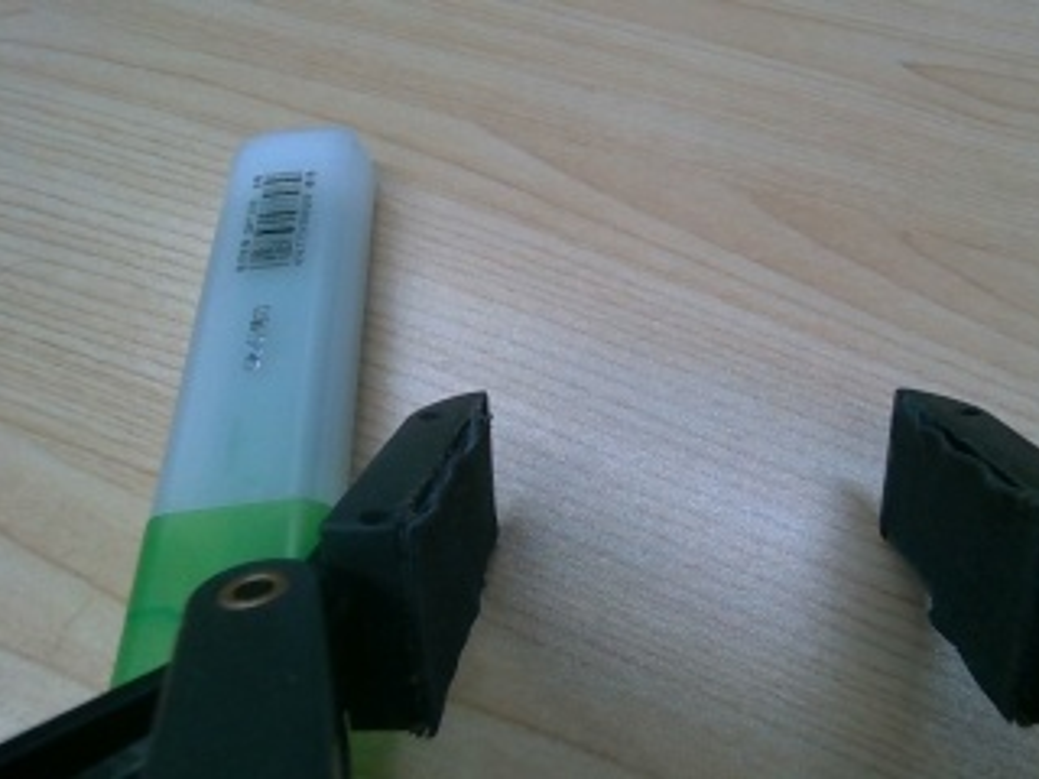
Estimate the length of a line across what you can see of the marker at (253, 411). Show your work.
True span: about 2.4 cm
Endpoints: (181, 395), (348, 434)
Apparent span = sqrt((348 - 181)^2 + (434 - 395)^2) = 171 px
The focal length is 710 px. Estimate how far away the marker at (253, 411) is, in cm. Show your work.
Depth = focal length * true span / apparent span = 710 * 2.4 / 171 = 10.0 cm
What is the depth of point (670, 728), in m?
0.09
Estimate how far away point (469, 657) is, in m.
0.10
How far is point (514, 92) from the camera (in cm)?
16.1
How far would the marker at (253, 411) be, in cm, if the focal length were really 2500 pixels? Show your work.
Depth = focal length * true span / apparent span = 2500 * 2.4 / 171 = 35.1 cm
